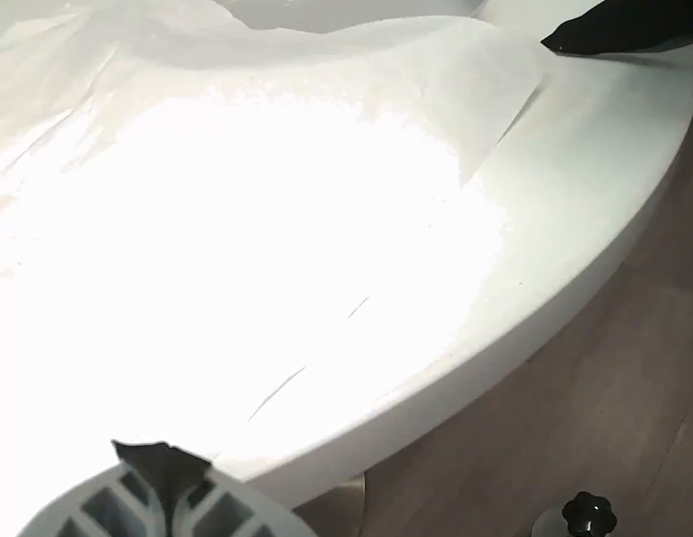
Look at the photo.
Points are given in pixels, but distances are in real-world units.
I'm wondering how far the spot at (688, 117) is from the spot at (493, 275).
5 inches
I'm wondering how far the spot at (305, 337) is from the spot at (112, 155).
5 inches
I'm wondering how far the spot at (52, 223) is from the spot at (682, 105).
9 inches
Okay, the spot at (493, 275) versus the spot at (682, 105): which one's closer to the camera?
the spot at (493, 275)
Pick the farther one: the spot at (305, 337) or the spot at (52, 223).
the spot at (52, 223)
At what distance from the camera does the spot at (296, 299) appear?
7 inches
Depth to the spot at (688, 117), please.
9 inches
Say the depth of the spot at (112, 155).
9 inches
